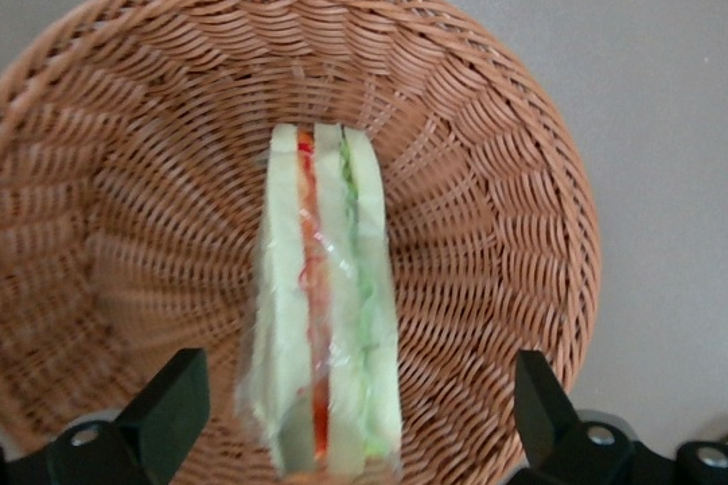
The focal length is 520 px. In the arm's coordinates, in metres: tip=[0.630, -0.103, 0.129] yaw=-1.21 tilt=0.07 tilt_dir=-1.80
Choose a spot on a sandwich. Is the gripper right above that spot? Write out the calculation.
Sandwich: at (323, 297)
Spot straight below the gripper: (366, 310)
Offset right in the image ≈ -0.017 m
Offset up in the image ≈ 0.006 m
Image right, in the arm's axes = (cos(yaw), sin(yaw)) = (cos(-1.21), sin(-1.21)) = (0.353, -0.936)
Image up, in the arm's axes = (-sin(yaw), cos(yaw)) = (0.936, 0.353)
Move = offset right * image right + offset up * image up = -0.017 * (0.353, -0.936) + 0.006 * (0.936, 0.353) = (0.000, 0.018) m
Goal = tip + move = (0.630, -0.103) + (0.000, 0.018) = (0.630, -0.085) m
Length of the move = sqrt(0.000^2 + 0.018^2) = 0.018 m
Lined up (within 0.02 m)? 0.018 < 0.02, so yes
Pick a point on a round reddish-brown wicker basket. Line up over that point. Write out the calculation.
Round reddish-brown wicker basket: at (497, 142)
Spot straight below the gripper: (366, 310)
Offset right in the image ≈ 0.063 m
Offset up in the image ≈ 0.055 m
Image right, in the arm's axes = (cos(yaw), sin(yaw)) = (cos(-1.21), sin(-1.21)) = (0.353, -0.936)
Image up, in the arm's axes = (-sin(yaw), cos(yaw)) = (0.936, 0.353)
Move = offset right * image right + offset up * image up = 0.063 * (0.353, -0.936) + 0.055 * (0.936, 0.353) = (0.074, -0.040) m
Goal = tip + move = (0.630, -0.103) + (0.074, -0.040) = (0.704, -0.143) m
Length of the move = sqrt(0.074^2 + (-0.040)^2) = 0.084 m
Lined up before the move (within 0.02 m)? 0.084 >= 0.02, so no
